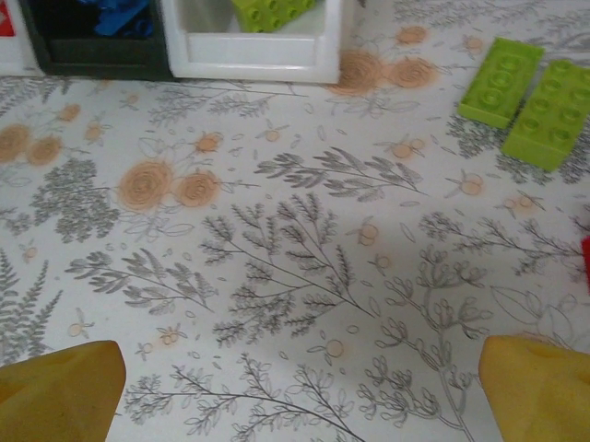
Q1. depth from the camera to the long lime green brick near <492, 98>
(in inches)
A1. Roughly 8.9 in.

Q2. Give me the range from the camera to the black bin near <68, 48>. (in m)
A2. Roughly 0.272 m.

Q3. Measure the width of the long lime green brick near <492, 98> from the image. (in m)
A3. Roughly 0.033 m.

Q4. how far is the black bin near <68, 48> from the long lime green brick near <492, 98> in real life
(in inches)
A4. Roughly 12.1 in.

